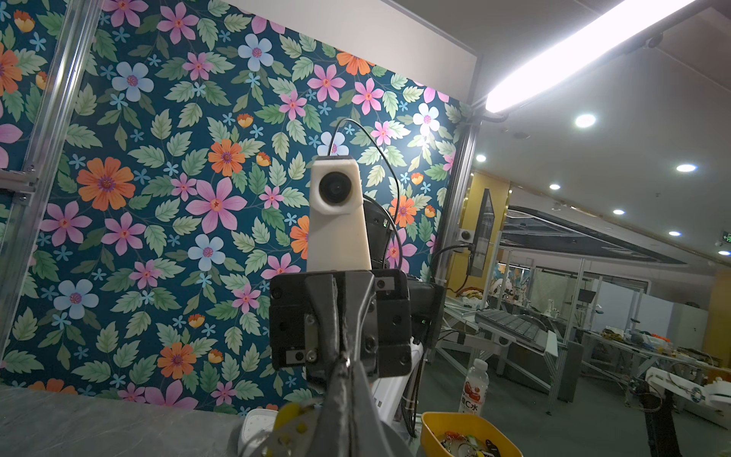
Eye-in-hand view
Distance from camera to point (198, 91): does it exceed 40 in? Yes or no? no
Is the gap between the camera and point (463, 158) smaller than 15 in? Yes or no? no
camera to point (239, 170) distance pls 26.6 in
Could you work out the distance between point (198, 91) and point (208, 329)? 22.7 in
